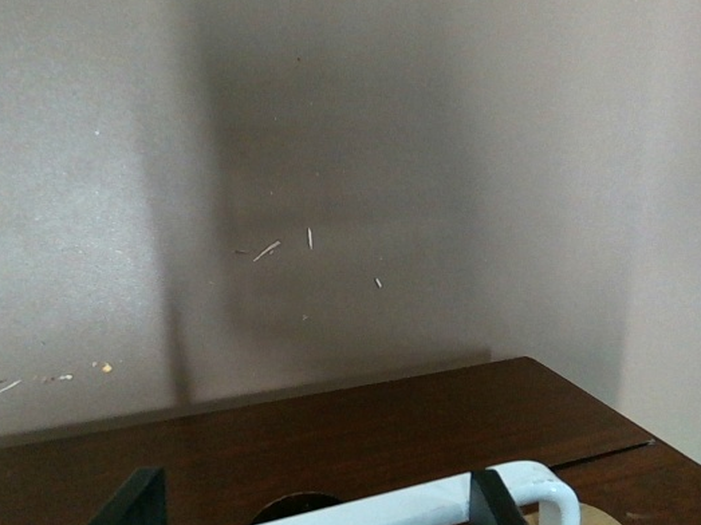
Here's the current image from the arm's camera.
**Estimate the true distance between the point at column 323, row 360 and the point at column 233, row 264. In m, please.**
0.076m.

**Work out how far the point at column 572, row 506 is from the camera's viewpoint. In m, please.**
0.165m.

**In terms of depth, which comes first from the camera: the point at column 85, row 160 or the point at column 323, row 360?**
The point at column 85, row 160.

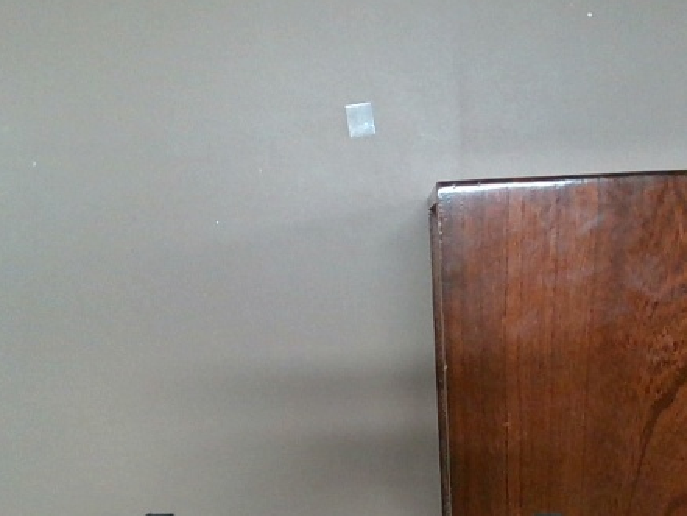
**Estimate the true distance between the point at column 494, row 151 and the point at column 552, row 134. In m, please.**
0.055m.

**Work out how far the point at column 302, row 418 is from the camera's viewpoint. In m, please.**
0.588m.

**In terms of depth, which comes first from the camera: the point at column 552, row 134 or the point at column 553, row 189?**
The point at column 553, row 189.

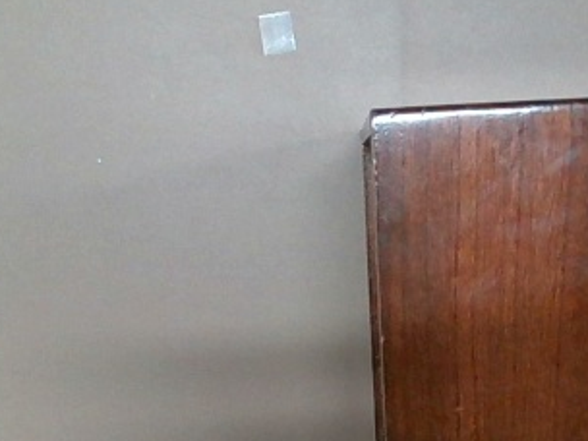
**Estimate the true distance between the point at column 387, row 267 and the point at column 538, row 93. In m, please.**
0.264m.

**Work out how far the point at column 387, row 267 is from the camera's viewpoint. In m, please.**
0.368m.

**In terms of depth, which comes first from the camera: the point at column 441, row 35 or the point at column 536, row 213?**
The point at column 536, row 213.

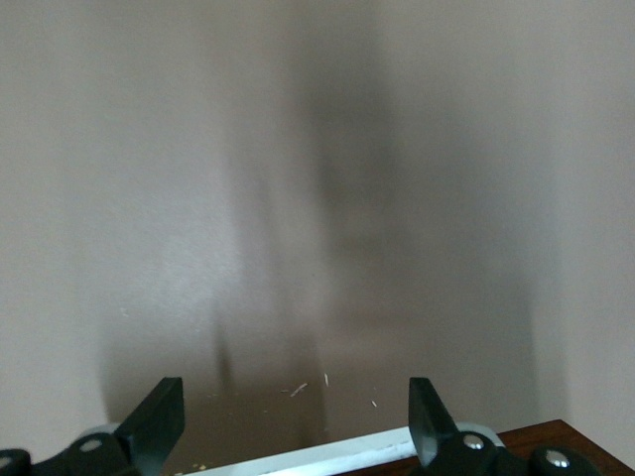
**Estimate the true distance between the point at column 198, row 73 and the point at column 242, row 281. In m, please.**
0.160m.

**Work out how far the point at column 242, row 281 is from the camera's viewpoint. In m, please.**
0.302m.

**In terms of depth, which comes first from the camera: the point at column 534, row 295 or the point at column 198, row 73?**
The point at column 198, row 73.

